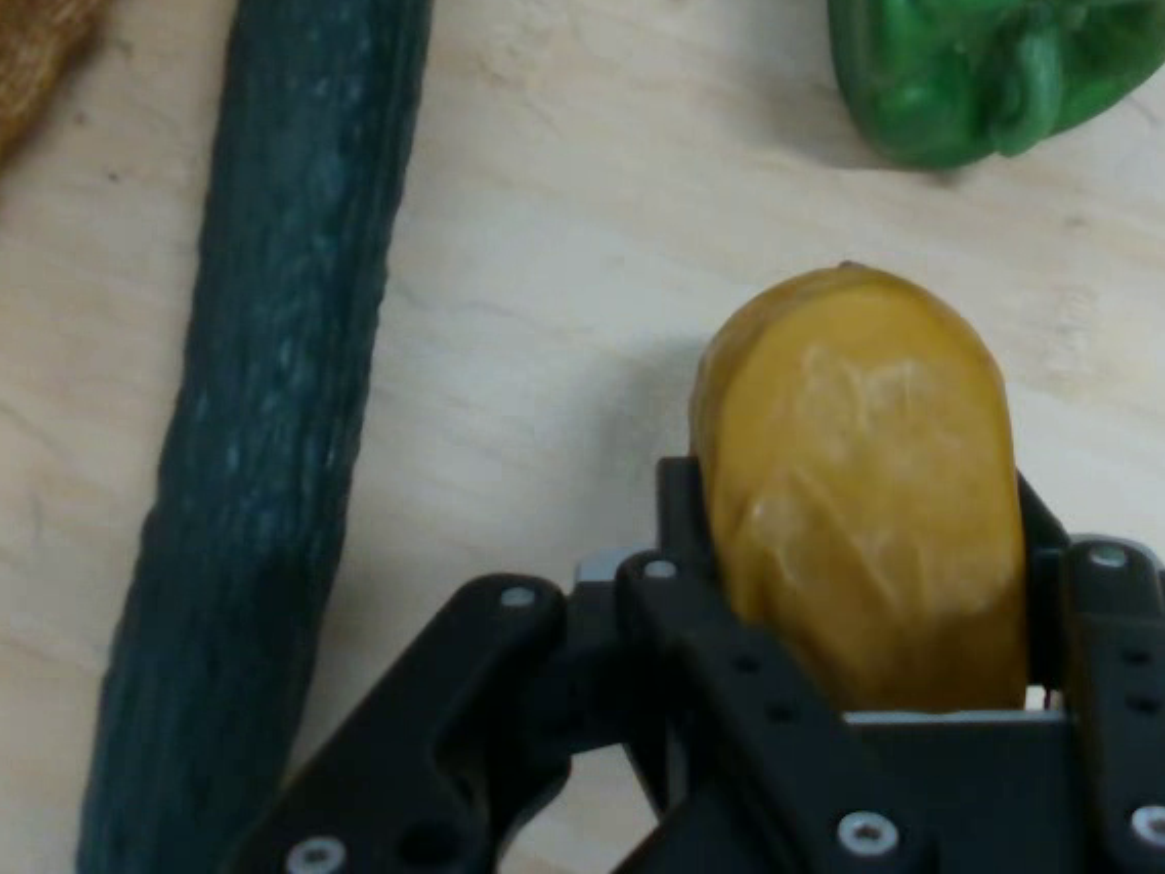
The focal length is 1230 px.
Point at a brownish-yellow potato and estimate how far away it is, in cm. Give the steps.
Location: (848, 402)
Edges: (706, 506), (1016, 477)
Apparent size = sqrt((1016 - 706)^2 + (506 - 477)^2) = 311 px
Physical size: about 4.1 cm
Distance from the camera = focal length * physical size / apparent size = 1230 * 4.1 / 311 = 16.2 cm
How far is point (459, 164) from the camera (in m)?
0.271
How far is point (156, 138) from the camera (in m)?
0.271
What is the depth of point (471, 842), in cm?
10.2
